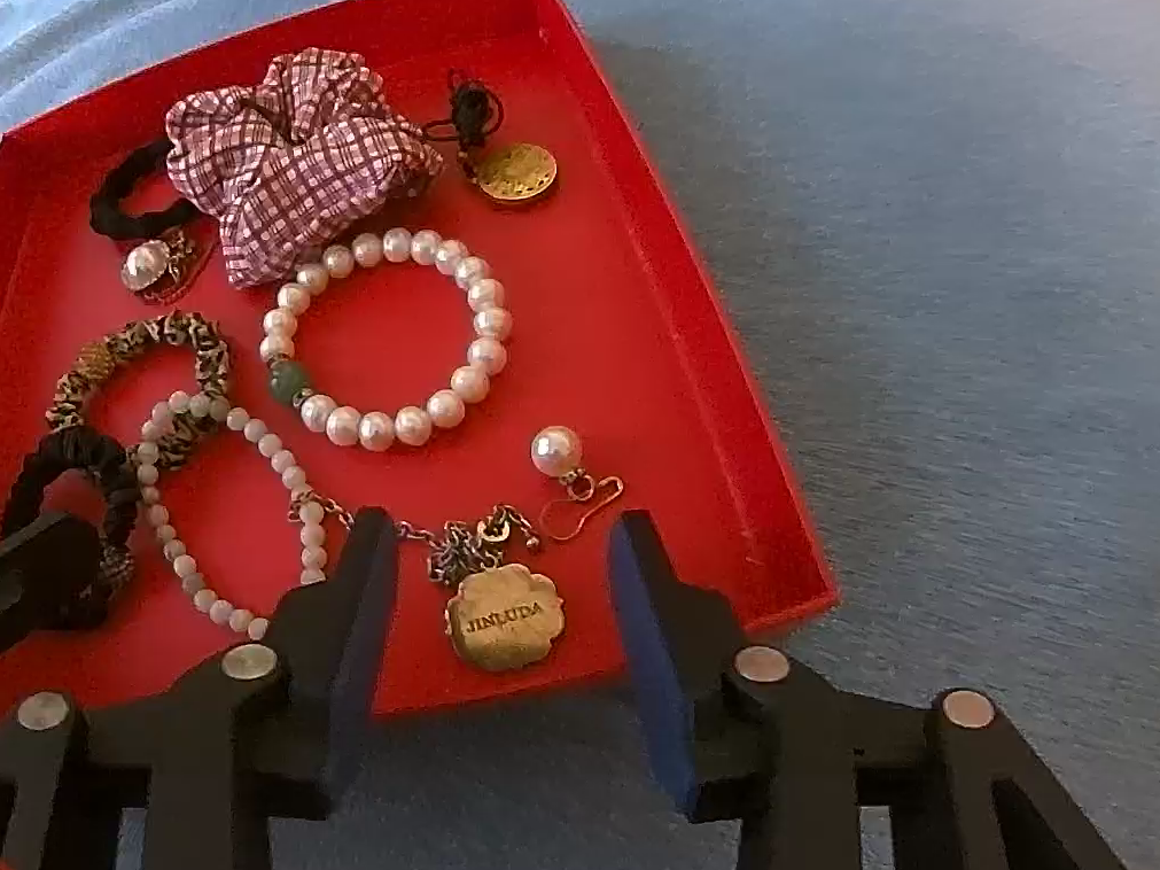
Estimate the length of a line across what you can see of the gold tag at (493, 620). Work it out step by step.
Physical size: about 2.6 cm
Endpoints: (446, 629), (564, 608)
Apparent size = sqrt((564 - 446)^2 + (629 - 608)^2) = 120 px
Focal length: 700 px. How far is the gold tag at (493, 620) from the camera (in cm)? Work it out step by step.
Distance from the camera = focal length * physical size / apparent size = 700 * 2.6 / 120 = 15.2 cm
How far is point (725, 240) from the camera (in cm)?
19.6
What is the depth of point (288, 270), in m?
0.200
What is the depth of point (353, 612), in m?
0.088
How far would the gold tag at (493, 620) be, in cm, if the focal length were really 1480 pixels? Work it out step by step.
Distance from the camera = focal length * physical size / apparent size = 1480 * 2.6 / 120 = 32.1 cm
